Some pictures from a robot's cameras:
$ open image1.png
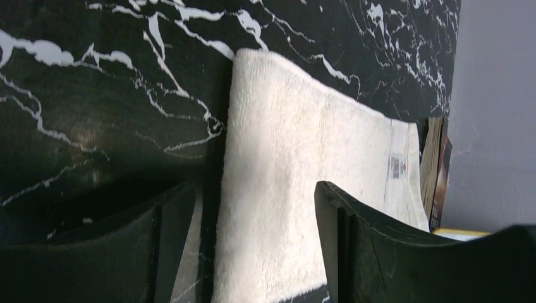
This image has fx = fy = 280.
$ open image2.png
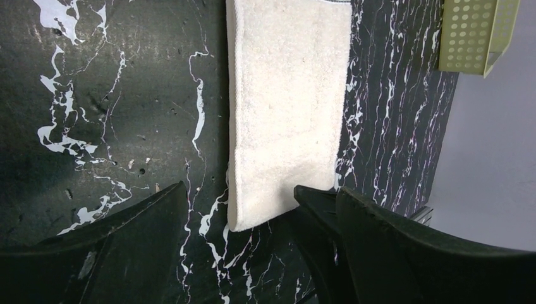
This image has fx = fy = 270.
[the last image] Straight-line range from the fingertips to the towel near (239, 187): 3.8 inches.
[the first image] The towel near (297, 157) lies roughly 2.2 inches from the fingertips.
